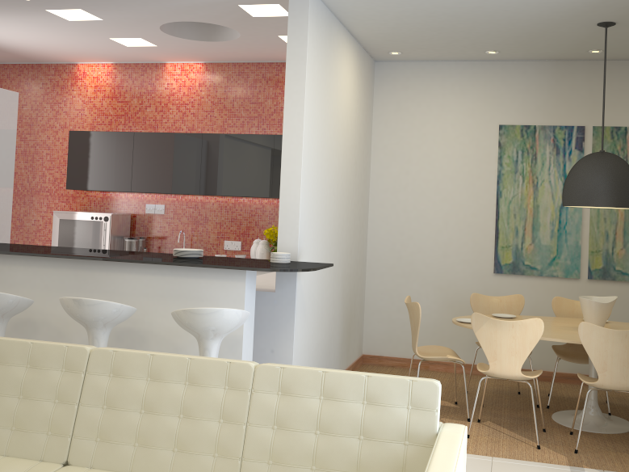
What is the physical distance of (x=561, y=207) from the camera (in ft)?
22.9

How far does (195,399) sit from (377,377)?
0.78 meters

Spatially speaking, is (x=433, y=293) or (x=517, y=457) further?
(x=433, y=293)

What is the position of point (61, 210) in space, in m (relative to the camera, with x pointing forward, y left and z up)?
(8.53, 2.96, 0.31)

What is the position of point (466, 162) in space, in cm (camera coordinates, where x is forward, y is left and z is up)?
(724, -156, 75)

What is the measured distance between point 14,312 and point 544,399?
4.41 metres

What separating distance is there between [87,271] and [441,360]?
2.73m

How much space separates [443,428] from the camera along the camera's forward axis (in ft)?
9.41

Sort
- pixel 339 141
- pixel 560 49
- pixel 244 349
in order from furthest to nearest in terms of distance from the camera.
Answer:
pixel 560 49 > pixel 339 141 > pixel 244 349

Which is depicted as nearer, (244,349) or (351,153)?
(244,349)

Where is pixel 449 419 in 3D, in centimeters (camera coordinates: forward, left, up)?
(568, -106, -143)

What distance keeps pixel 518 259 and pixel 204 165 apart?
3.40 metres

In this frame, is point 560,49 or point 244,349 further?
point 560,49

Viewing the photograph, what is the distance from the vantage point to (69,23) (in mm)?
6541

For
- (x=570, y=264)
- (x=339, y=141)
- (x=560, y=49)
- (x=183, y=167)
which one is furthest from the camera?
(x=183, y=167)

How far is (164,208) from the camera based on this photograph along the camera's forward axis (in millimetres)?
8164

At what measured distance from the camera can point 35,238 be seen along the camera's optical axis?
8632 mm

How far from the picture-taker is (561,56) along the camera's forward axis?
22.3 ft

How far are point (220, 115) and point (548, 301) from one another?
159 inches

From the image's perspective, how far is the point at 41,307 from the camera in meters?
5.00

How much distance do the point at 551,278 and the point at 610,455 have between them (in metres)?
2.39

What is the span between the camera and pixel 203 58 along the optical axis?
7831 mm

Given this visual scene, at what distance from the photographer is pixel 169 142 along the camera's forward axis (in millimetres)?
7751
